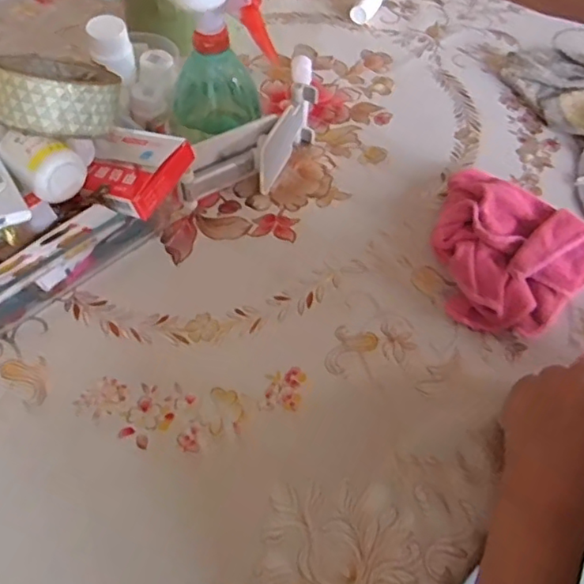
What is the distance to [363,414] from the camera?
0.430m

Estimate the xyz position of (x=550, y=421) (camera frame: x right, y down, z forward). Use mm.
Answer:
(162, 80, 371)

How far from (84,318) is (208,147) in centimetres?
17.9

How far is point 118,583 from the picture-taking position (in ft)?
1.217

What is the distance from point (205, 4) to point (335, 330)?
260 mm

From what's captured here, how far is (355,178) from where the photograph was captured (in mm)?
556

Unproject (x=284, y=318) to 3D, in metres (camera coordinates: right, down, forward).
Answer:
(-0.006, 0.021, 0.472)

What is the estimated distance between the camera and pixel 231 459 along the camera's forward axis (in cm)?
41.3

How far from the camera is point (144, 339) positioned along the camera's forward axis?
456mm

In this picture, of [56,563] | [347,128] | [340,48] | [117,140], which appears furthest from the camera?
[340,48]

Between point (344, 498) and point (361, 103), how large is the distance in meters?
0.409

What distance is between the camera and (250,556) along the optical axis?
37.9 cm

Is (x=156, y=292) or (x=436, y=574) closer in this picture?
(x=436, y=574)

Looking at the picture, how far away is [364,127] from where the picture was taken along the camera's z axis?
1.955 ft

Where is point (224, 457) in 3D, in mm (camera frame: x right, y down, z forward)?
(-47, 114, 413)

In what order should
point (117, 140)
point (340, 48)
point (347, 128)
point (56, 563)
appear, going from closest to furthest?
1. point (56, 563)
2. point (117, 140)
3. point (347, 128)
4. point (340, 48)

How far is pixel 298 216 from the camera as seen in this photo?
528 mm

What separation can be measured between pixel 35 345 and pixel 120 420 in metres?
0.094

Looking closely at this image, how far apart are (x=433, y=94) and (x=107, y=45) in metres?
0.355

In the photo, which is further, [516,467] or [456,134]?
[456,134]

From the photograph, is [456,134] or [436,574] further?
[456,134]

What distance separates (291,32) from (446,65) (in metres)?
0.194

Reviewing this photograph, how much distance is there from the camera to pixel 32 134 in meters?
0.392
